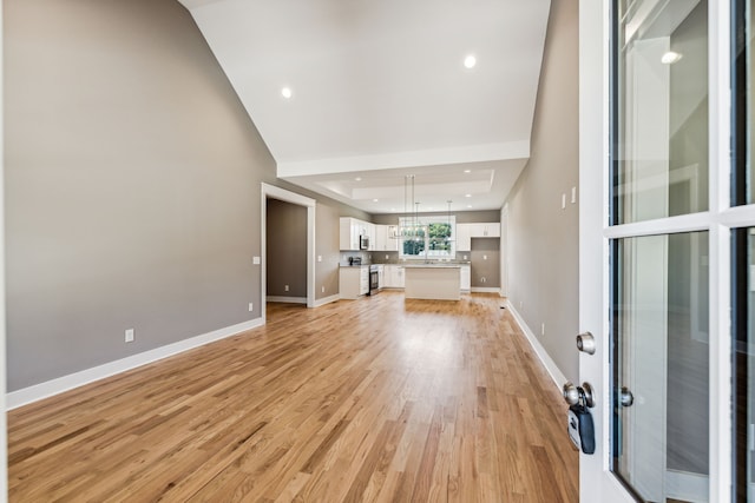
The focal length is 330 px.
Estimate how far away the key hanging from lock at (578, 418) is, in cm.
78.6
